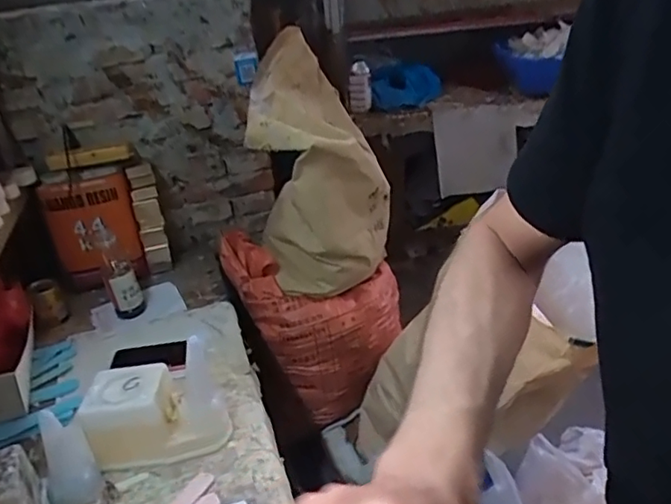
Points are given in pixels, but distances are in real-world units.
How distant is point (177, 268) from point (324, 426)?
1.823 feet

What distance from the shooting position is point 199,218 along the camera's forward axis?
145.3 centimetres

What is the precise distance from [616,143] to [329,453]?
4.286 ft

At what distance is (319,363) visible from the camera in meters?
1.42

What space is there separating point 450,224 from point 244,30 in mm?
1514

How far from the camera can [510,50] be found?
2560 millimetres

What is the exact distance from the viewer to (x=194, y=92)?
1.33m

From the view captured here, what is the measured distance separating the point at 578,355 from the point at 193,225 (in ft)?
3.10

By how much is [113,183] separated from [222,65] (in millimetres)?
369

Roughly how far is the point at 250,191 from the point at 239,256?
201 mm

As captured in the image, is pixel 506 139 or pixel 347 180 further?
pixel 506 139

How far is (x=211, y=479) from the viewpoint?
0.83 m

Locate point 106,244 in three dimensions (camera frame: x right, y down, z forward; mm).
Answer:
(-460, -16, 1148)

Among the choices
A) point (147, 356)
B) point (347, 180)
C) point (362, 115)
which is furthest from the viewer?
point (362, 115)

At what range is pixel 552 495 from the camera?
4.661ft

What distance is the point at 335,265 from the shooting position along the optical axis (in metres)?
1.33

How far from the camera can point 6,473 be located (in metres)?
0.73

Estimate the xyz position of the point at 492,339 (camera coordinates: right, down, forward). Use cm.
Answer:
(10.6, 5.9, 38.7)

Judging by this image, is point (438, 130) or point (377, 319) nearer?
point (377, 319)

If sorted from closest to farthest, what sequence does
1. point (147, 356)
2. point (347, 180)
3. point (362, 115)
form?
point (147, 356), point (347, 180), point (362, 115)

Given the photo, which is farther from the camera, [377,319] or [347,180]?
[377,319]

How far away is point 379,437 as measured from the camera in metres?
1.37

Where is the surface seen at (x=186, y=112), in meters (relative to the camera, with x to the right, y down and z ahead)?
(-0.354, -0.331, 1.356)
